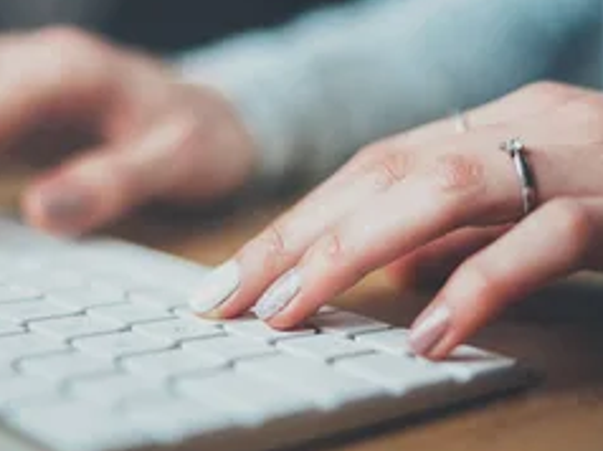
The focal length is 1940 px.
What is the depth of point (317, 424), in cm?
44.1
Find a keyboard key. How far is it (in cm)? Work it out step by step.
Position in the image: (404, 371)
Edge pixels: (335, 366), (475, 373)
Span in the image = sqrt((475 - 335)^2 + (373 - 366)^2) = 140 px
Actual span ≈ 3.4 cm
Distance = focal length * actual span / span in the image = 1940 * 3.4 / 140 = 47.1 cm
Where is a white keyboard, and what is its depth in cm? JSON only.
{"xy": [46, 340], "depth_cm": 48.9}
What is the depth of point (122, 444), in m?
0.418
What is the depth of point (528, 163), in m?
0.550
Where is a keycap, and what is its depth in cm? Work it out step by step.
Position in the image: (310, 378)
Edge pixels: (239, 363), (381, 393)
Span in the image = sqrt((381 - 239)^2 + (393 - 363)^2) = 145 px
Actual span ≈ 3.4 cm
Distance = focal length * actual span / span in the image = 1940 * 3.4 / 145 = 45.5 cm
